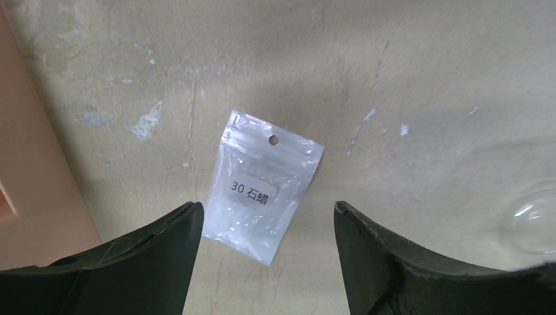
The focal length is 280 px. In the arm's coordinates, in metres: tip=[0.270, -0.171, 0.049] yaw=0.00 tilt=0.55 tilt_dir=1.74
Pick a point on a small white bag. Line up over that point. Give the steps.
Small white bag: at (267, 162)
Going straight down, the gripper lands at: (275, 184)
Error right in the image ≈ -0.005 m
Error up in the image ≈ 0.014 m
Image right, in the arm's axes = (cos(yaw), sin(yaw)) = (cos(0.00), sin(0.00)) = (1.000, 0.000)
Image up, in the arm's axes = (-sin(yaw), cos(yaw)) = (0.000, 1.000)
Move = error right × image right + error up × image up = -0.005 × (1.000, 0.000) + 0.014 × (0.000, 1.000) = (-0.005, 0.014) m
Goal = tip + move = (0.270, -0.171) + (-0.005, 0.014) = (0.265, -0.157) m
Length of the move = √((-0.005)² + 0.014²) = 0.015 m
Lined up to begin with (within 0.02 m)? 0.015 < 0.02, so yes
